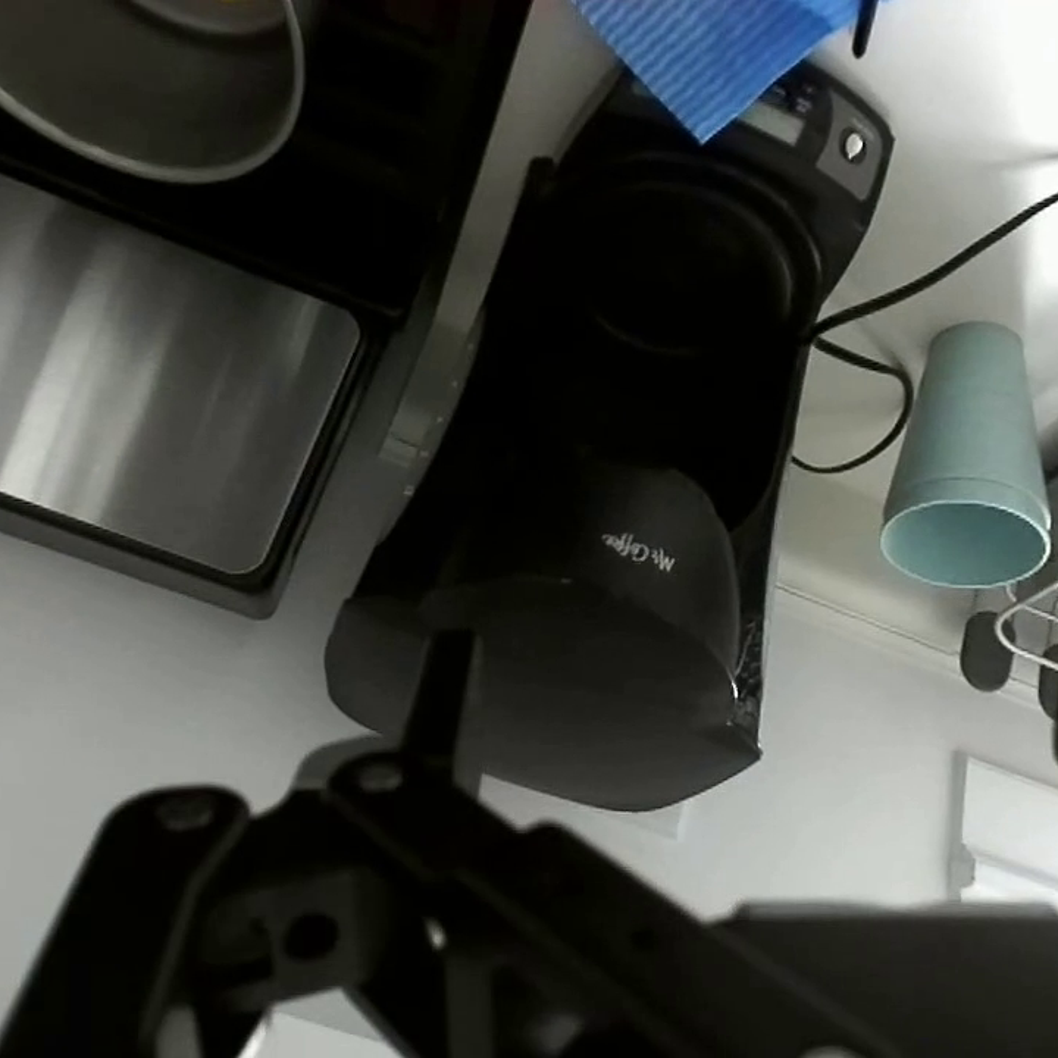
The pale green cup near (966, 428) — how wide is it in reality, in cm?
Around 7.3 centimetres across.
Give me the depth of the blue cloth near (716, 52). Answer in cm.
Looks like 51.1 centimetres.
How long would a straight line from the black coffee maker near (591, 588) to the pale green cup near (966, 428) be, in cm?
About 28.2 centimetres.
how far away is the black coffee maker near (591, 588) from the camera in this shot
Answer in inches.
Close to 16.8 inches.
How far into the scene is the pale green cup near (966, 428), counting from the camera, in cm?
Estimated at 59.7 centimetres.
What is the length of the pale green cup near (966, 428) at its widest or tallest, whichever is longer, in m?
Roughly 0.164 metres at its longest.
